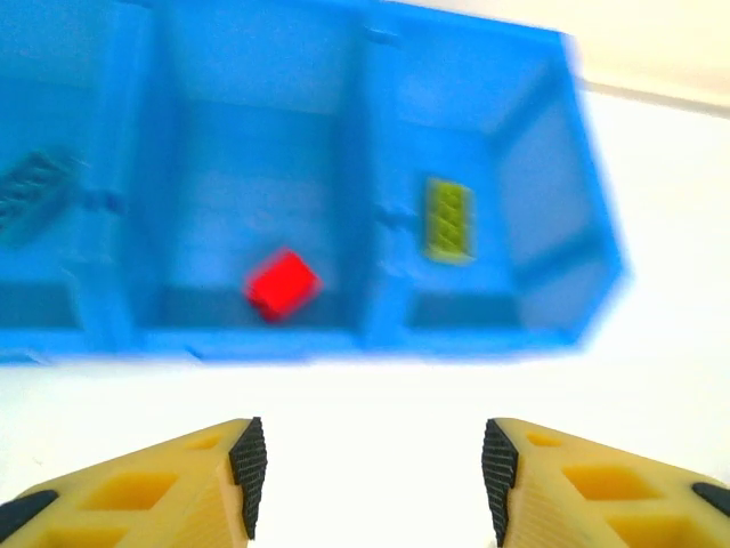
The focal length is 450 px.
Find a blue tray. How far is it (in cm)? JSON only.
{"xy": [236, 130], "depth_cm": 37.0}
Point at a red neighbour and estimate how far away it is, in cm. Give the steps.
Location: (280, 288)
Edge pixels: (257, 308), (306, 264)
Size in pixels = √((306 − 257)² + (308 − 264)²) = 66 px
True size ≈ 4.4 cm
Depth = focal length × true size / size in pixels = 450 × 4.4 / 66 = 30.0 cm
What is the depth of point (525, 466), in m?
0.070
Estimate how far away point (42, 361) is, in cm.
28.2
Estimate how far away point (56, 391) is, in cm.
28.2
